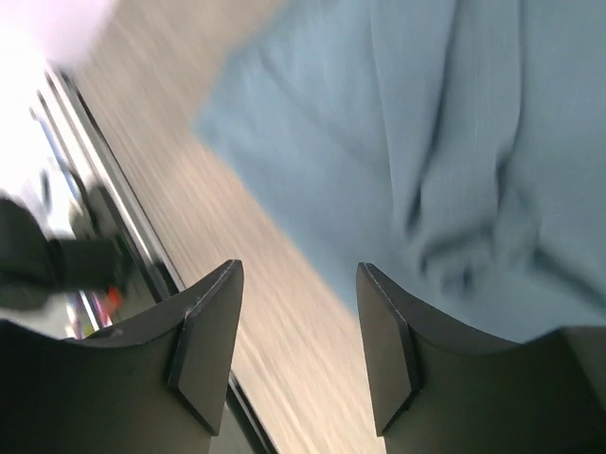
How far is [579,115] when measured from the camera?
0.587 feet

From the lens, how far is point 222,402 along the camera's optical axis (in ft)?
0.375

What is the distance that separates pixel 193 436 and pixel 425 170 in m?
0.186

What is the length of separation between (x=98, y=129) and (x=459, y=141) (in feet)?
1.328

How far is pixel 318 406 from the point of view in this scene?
0.828ft

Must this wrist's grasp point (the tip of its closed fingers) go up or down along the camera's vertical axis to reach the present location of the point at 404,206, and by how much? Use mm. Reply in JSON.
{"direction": "up", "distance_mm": 30}

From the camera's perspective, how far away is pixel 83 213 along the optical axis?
0.424 metres

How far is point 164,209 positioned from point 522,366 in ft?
1.159

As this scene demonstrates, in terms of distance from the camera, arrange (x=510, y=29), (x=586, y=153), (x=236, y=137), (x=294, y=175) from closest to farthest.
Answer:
(x=586, y=153) < (x=510, y=29) < (x=294, y=175) < (x=236, y=137)

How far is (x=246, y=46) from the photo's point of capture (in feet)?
1.009

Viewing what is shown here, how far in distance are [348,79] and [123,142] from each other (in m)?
0.269

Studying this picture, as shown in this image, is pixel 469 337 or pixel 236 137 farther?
pixel 236 137

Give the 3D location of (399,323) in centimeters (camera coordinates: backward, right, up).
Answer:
(-8.5, 2.2, -2.2)

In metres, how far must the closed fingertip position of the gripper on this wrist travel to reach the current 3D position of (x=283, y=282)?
0.127

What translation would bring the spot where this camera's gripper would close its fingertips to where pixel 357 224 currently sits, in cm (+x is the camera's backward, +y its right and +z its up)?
(-9.5, 3.8, 1.9)

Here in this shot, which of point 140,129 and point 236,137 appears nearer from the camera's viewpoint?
point 236,137

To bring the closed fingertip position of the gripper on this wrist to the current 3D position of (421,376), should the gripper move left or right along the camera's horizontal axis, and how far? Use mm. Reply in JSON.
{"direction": "right", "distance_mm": 24}

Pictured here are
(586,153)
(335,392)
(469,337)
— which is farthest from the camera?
(335,392)

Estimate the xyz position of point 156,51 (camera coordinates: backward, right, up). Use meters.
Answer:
(-0.375, -0.151, 0.179)

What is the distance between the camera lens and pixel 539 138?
0.188 m

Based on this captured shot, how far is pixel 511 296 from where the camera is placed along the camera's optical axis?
0.628ft

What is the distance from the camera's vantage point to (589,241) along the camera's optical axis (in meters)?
0.174

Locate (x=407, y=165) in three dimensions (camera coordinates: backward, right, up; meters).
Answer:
(-0.227, 0.063, 0.037)

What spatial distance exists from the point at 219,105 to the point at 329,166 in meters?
0.128

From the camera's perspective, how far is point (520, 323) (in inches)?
7.43

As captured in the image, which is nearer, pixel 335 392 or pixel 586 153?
pixel 586 153

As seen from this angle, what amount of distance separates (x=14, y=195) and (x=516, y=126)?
2.146 ft
